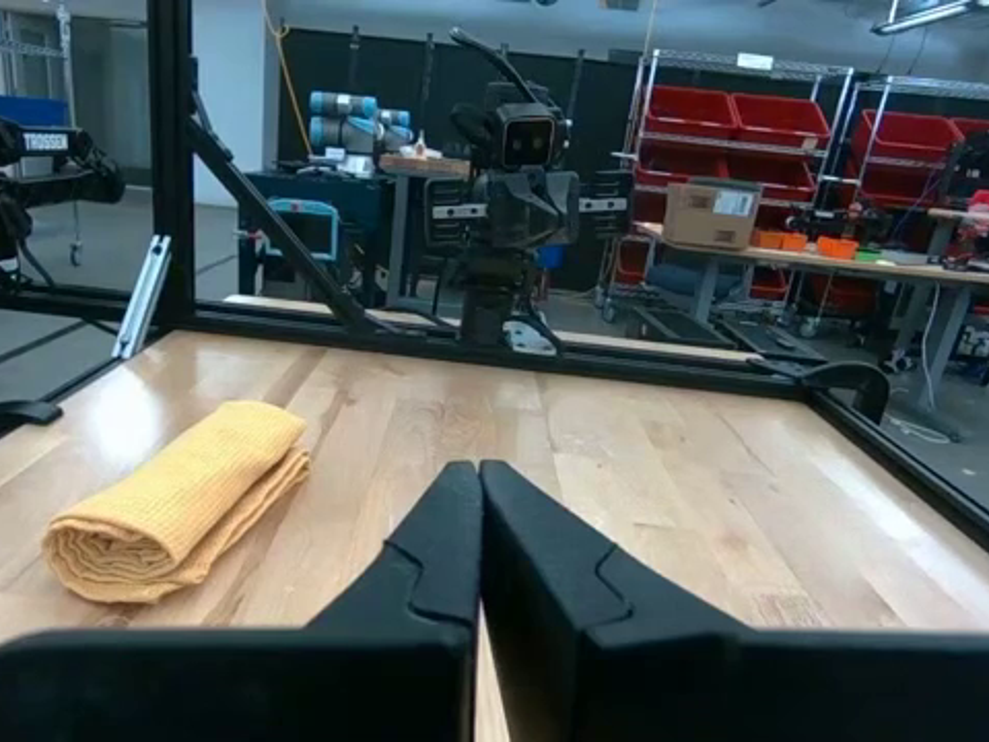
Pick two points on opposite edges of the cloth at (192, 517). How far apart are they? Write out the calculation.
Physical span ≈ 6.7 cm
Opposite edges: (153, 459), (217, 554)
Span in pixels = √((217 - 153)² + (554 - 459)²) = 115 px
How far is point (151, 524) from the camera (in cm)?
33.8
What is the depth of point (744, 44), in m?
3.569
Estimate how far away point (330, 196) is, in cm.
222.3
